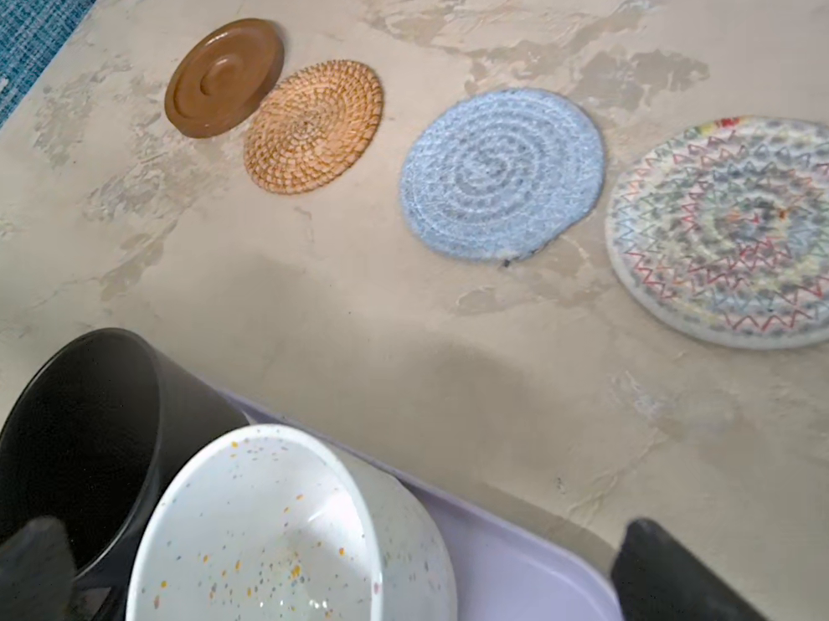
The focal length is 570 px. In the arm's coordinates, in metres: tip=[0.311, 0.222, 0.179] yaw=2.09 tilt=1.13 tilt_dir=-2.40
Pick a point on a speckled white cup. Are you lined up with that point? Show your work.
Speckled white cup: at (293, 594)
Spot straight below the gripper: (516, 614)
Offset right in the image ≈ -0.097 m
Offset up in the image ≈ 0.010 m
Image right, in the arm's axes = (cos(yaw), sin(yaw)) = (cos(2.09), sin(2.09)) = (-0.496, 0.868)
Image up, in the arm's axes = (-sin(yaw), cos(yaw)) = (-0.868, -0.496)
Move = offset right · image right + offset up · image up = -0.097 · (-0.496, 0.868) + 0.010 · (-0.868, -0.496) = (0.039, -0.089) m
Goal = tip + move = (0.311, 0.222) + (0.039, -0.089) = (0.350, 0.133) m
Distance to move = √(0.039² + (-0.089)²) = 0.097 m
Lined up (within 0.02 m)? 0.097 ≥ 0.02, so no
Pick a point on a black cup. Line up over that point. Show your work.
Black cup: at (114, 413)
Spot straight below the gripper: (516, 614)
Offset right in the image ≈ -0.157 m
Offset up in the image ≈ 0.076 m
Image right, in the arm's axes = (cos(yaw), sin(yaw)) = (cos(2.09), sin(2.09)) = (-0.496, 0.868)
Image up, in the arm's axes = (-sin(yaw), cos(yaw)) = (-0.868, -0.496)
Move = offset right · image right + offset up · image up = -0.157 · (-0.496, 0.868) + 0.076 · (-0.868, -0.496) = (0.012, -0.174) m
Goal = tip + move = (0.311, 0.222) + (0.012, -0.174) = (0.323, 0.048) m
Distance to move = √(0.012² + (-0.174)²) = 0.174 m
Lined up already (within 0.02 m)? 0.174 ≥ 0.02, so no
